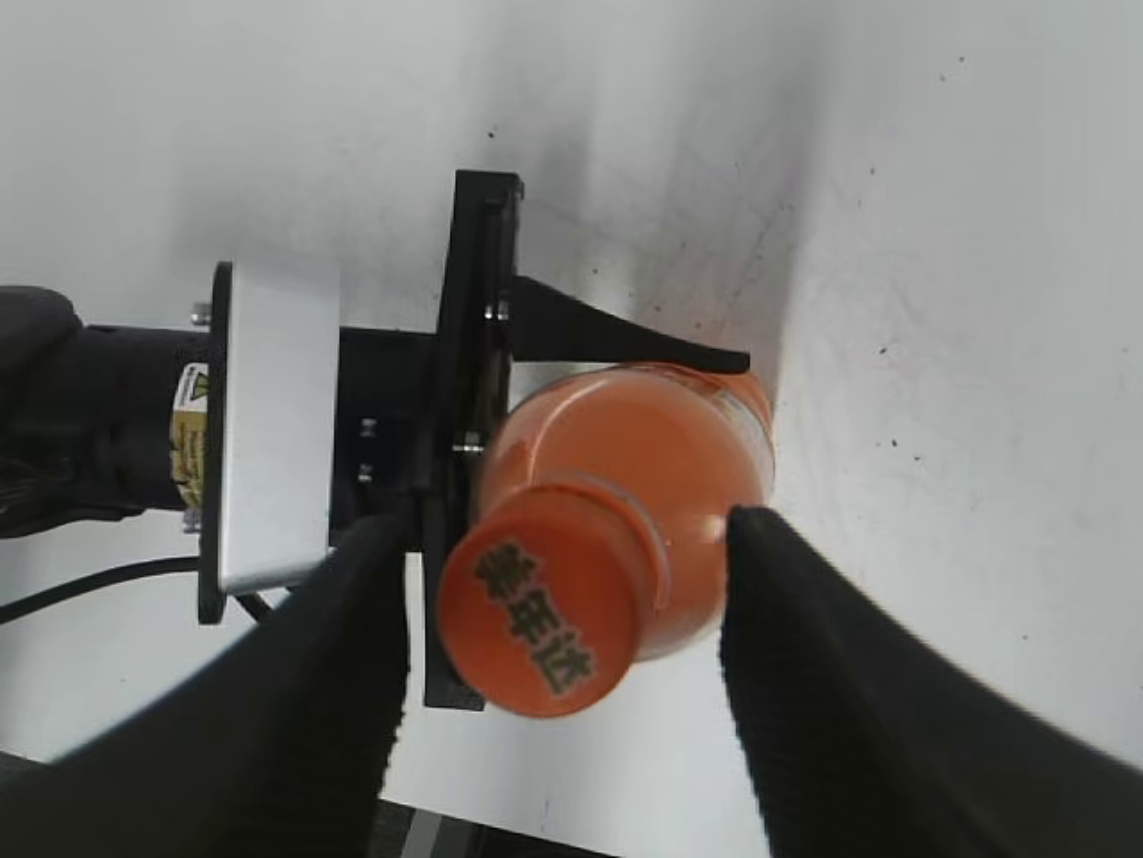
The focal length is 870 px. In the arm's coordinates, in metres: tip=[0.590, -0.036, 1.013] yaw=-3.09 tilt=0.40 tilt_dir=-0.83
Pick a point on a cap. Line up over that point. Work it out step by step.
Cap: at (550, 617)
Spot straight below the gripper: (567, 580)
Error right in the image: about -0.001 m
Error up in the image: about -0.003 m
Image right, in the arm's axes = (cos(yaw), sin(yaw)) = (cos(-3.09), sin(-3.09)) = (-0.999, -0.052)
Image up, in the arm's axes = (-sin(yaw), cos(yaw)) = (0.052, -0.999)
Move = error right * image right + error up * image up = -0.001 * (-0.999, -0.052) + (-0.003) * (0.052, -0.999) = (0.001, 0.003) m
Goal = tip + move = (0.590, -0.036) + (0.001, 0.003) = (0.591, -0.033) m
Distance to move = sqrt(0.001^2 + 0.003^2) = 0.003 m
Lined up before moving (within 0.02 m)? 0.003 < 0.02, so yes
